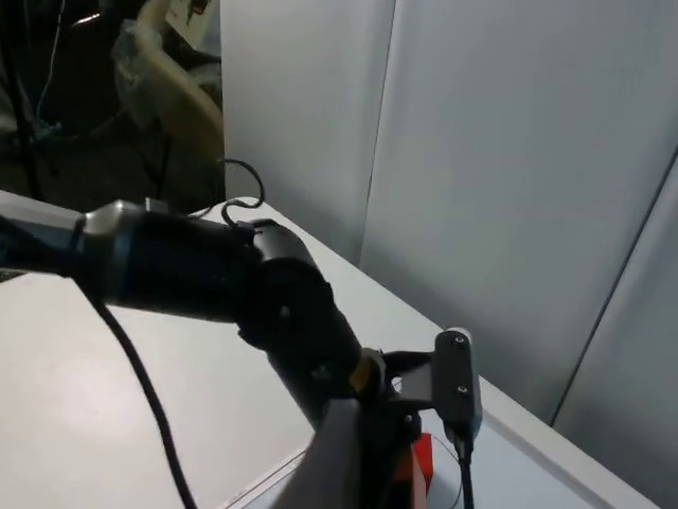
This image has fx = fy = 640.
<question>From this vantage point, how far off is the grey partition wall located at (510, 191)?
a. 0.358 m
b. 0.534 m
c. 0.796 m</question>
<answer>c</answer>
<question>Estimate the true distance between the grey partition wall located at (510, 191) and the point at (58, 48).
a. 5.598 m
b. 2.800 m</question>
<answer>b</answer>
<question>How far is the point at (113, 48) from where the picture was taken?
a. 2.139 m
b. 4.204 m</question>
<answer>a</answer>
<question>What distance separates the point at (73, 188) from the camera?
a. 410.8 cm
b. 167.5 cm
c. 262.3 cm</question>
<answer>c</answer>
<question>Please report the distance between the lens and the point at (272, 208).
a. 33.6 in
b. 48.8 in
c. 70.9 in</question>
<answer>b</answer>
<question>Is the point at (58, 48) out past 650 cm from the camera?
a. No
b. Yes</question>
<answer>a</answer>
